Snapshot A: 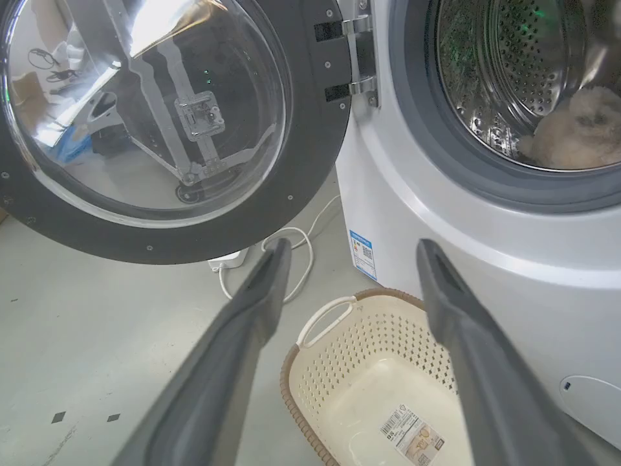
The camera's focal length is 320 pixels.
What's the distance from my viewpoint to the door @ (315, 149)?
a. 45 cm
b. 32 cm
a
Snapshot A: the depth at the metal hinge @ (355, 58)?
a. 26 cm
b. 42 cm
b
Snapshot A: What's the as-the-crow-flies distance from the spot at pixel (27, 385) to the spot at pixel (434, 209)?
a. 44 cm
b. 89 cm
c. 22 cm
b
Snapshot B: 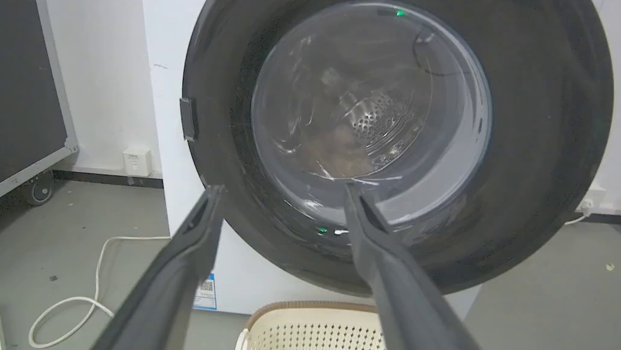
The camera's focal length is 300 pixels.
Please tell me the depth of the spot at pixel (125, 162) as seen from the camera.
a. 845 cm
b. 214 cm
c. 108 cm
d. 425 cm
c
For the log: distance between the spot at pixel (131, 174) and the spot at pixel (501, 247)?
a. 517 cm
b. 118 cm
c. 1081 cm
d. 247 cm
b
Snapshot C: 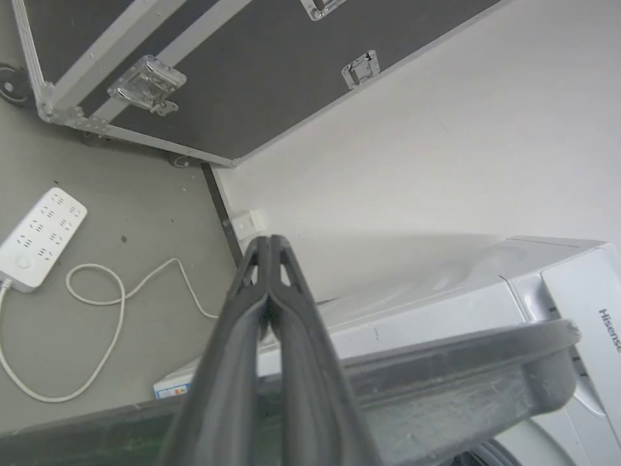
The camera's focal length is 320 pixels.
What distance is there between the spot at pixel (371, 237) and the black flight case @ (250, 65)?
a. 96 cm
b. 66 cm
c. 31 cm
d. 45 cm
b
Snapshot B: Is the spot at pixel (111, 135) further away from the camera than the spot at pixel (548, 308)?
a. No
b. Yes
b
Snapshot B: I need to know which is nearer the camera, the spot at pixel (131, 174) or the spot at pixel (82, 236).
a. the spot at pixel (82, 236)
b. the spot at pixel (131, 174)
a
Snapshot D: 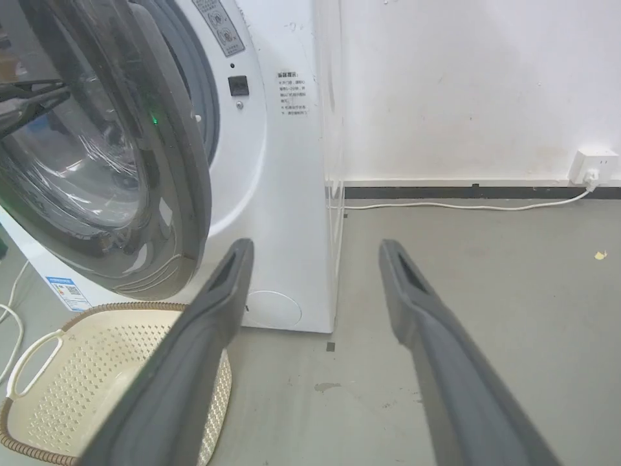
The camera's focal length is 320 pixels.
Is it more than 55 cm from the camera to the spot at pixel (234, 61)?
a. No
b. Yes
a
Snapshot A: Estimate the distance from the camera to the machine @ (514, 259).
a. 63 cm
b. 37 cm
b
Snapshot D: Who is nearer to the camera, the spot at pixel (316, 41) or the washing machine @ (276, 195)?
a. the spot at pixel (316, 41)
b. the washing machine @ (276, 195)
a
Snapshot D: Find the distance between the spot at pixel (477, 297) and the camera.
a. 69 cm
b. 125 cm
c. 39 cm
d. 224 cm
a
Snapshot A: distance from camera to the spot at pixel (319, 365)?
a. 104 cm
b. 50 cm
b
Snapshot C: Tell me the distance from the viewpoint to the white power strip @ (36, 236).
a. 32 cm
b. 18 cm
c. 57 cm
c
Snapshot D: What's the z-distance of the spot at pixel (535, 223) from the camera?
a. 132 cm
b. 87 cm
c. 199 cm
b
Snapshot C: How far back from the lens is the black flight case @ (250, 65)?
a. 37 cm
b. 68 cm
b
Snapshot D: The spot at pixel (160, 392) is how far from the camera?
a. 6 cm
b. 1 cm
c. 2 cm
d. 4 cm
a
